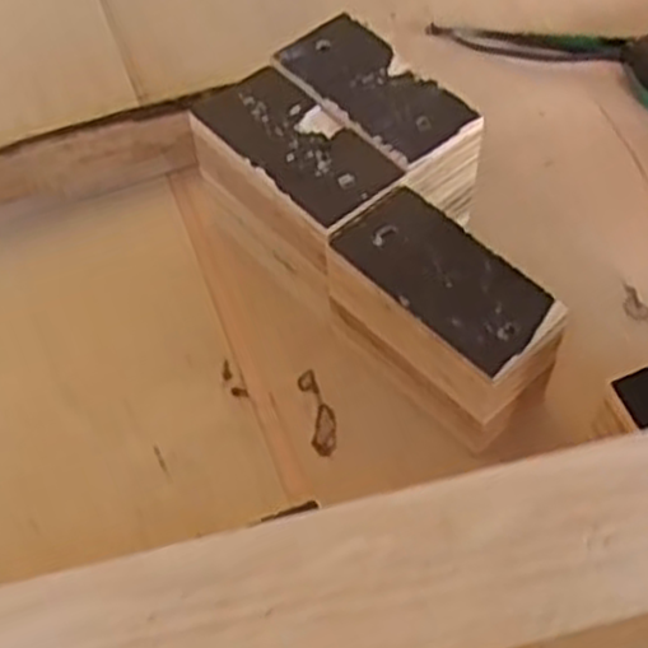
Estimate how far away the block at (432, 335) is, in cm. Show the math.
Endpoints: (338, 229), (528, 389)
Real span: about 13.6 cm
Span in pixels = sqrt((528 - 338)^2 + (389 - 229)^2) = 248 px
Focal length: about 950 px
Depth = focal length * real span / span in pixels = 950 * 13.6 / 248 = 52.1 cm
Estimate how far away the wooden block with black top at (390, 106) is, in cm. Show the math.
Endpoints: (275, 53), (469, 208)
Real span: about 15.1 cm
Span in pixels = sqrt((469 - 275)^2 + (208 - 53)^2) = 248 px
Depth = focal length * real span / span in pixels = 950 * 15.1 / 248 = 57.8 cm
